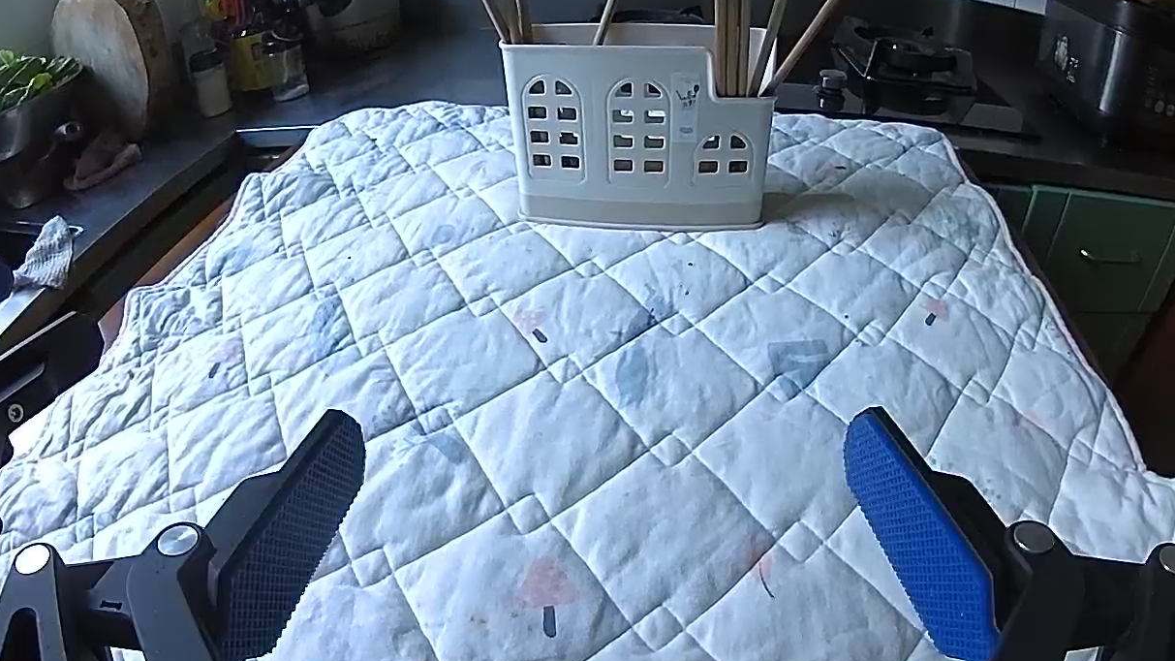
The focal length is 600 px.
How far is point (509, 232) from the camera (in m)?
0.471
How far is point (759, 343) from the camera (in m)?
0.353
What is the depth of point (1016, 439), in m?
0.265
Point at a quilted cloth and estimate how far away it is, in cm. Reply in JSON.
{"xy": [603, 600], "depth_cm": 22.2}
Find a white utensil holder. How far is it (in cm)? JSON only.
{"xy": [626, 137], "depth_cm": 43.0}
